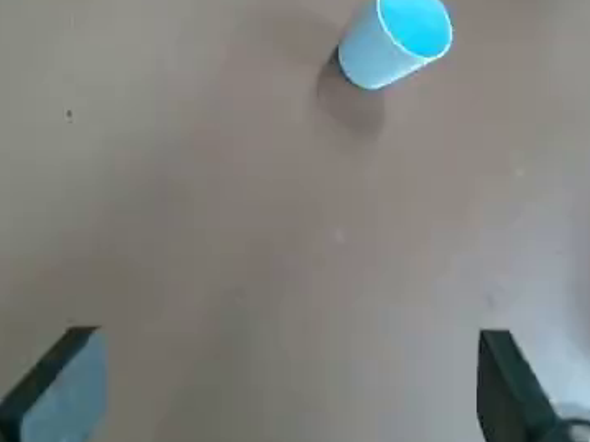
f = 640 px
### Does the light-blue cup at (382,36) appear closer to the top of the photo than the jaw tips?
Yes.

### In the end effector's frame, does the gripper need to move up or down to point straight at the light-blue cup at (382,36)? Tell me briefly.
You'd move up.

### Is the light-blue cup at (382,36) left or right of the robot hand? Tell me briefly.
The light-blue cup at (382,36) lies to the gripper's right.

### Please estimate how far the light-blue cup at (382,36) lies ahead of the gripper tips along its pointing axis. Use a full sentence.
To be level with the light-blue cup at (382,36), the gripper must still advance 37.1 centimeters.

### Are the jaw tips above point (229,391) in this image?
Yes.

